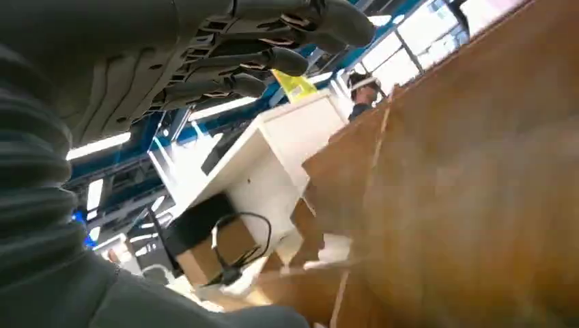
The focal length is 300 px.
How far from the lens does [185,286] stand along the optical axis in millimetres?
463

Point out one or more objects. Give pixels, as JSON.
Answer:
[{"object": "pale slip", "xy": [334, 250]}]

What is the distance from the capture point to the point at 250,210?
95.0 cm

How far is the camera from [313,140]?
0.541 metres

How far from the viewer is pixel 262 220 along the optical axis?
0.935 m
